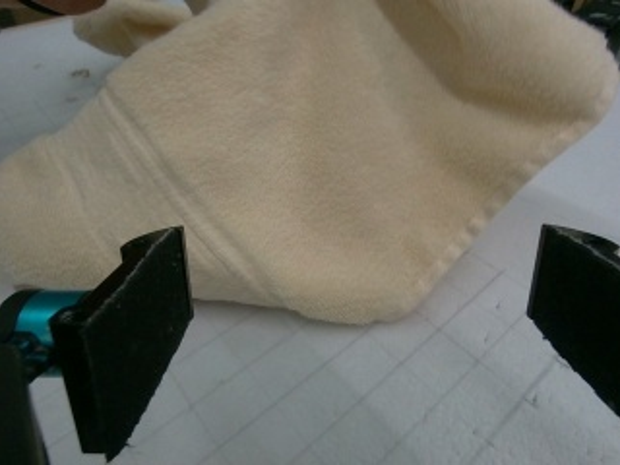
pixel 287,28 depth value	17 centimetres
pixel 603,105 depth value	15 centimetres
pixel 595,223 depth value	22 centimetres
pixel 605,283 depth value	8 centimetres
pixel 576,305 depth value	8 centimetres
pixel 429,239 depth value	18 centimetres
